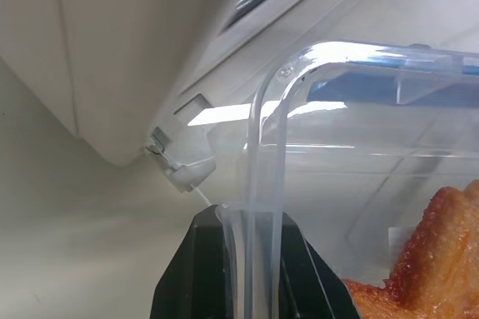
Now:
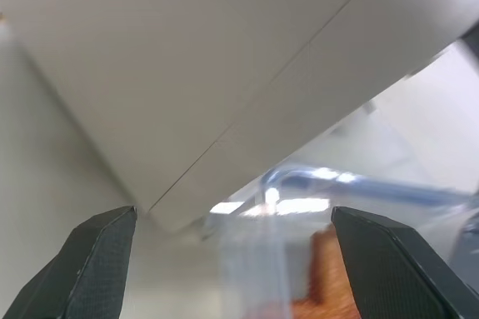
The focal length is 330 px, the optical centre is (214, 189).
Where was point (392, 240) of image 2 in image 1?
on the gripper
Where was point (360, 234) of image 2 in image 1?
on the gripper
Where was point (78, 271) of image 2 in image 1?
on the gripper
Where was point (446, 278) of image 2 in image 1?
on the gripper
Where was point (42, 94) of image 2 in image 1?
out of view
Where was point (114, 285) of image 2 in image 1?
on the gripper
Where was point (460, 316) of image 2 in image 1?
on the gripper
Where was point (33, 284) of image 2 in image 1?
on the gripper
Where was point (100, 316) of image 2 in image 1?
on the gripper
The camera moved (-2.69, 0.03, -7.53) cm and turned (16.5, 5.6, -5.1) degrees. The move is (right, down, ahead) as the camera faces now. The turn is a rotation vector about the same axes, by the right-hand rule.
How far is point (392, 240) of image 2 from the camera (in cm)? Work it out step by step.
Same point in image 1: it moves with the camera, so can't triangulate
Estimated depth ≈ 7.1 cm
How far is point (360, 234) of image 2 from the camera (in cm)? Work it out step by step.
Same point in image 1: it moves with the camera, so can't triangulate
Estimated depth ≈ 8.5 cm
